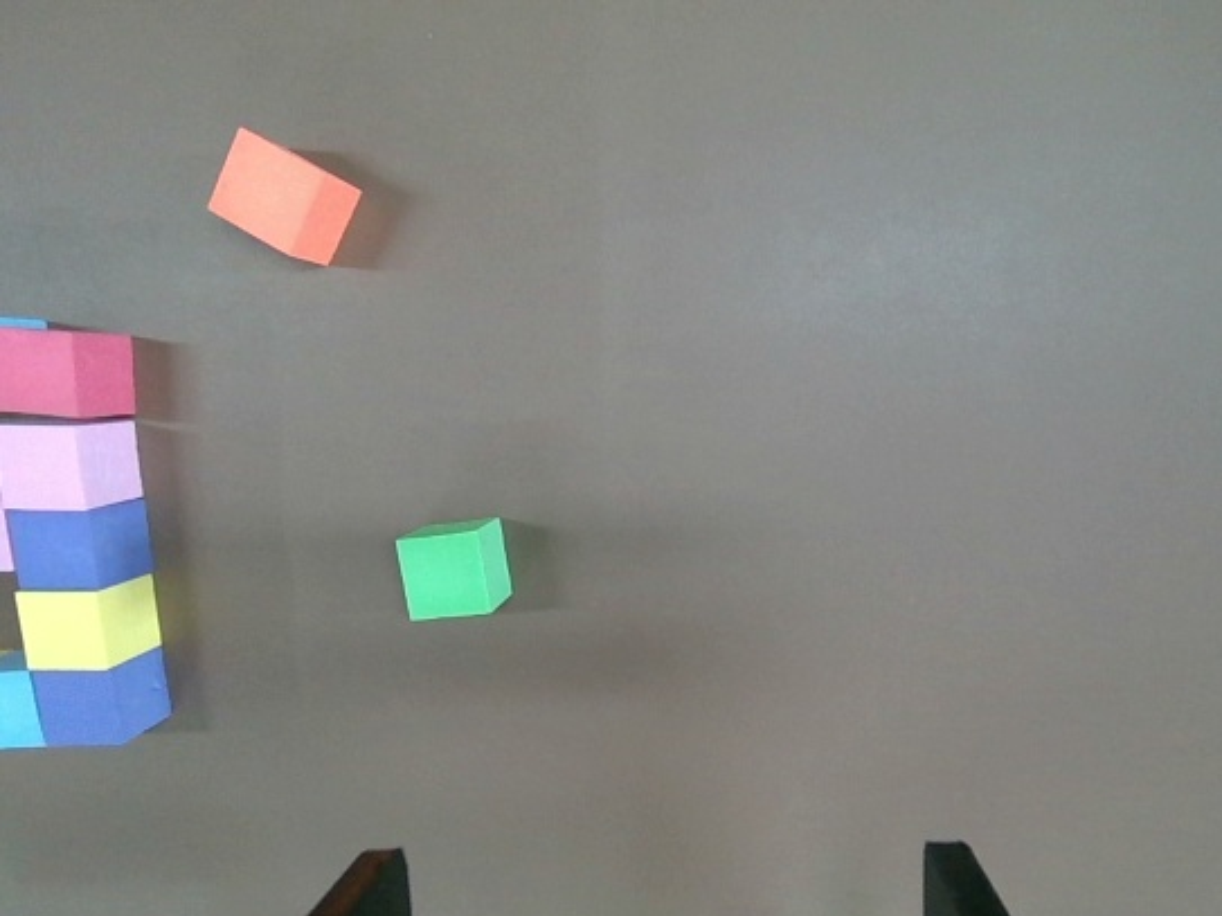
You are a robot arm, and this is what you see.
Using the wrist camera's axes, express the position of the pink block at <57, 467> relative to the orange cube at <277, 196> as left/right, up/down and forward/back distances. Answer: 17.5 centimetres left / 17.6 centimetres down / 3.6 centimetres forward
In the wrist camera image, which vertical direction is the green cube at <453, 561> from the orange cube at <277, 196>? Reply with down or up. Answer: down
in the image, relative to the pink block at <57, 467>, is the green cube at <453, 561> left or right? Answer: right
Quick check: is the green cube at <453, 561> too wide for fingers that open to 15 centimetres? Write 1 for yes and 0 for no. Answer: 0
